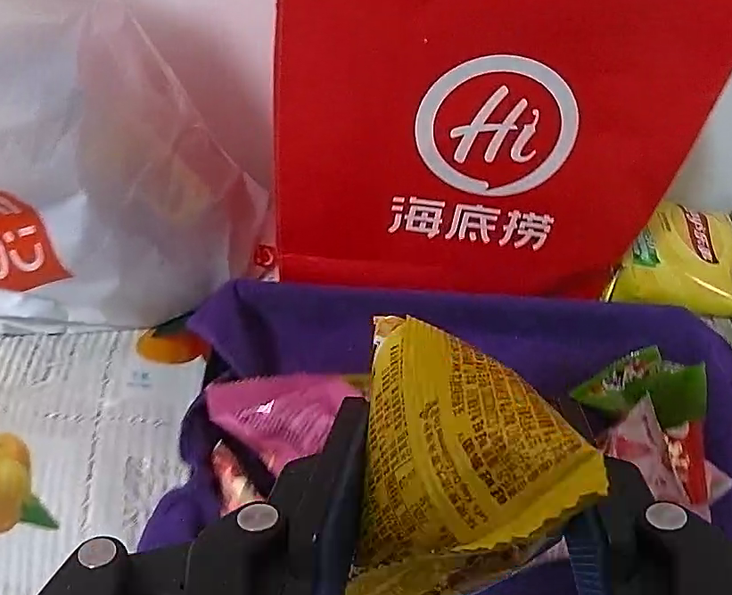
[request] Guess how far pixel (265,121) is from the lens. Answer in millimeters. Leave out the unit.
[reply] 383
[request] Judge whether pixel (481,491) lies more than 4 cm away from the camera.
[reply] yes
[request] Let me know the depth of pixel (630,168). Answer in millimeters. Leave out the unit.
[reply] 270
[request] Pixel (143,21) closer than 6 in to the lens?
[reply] no
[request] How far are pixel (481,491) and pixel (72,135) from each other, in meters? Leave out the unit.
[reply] 0.224
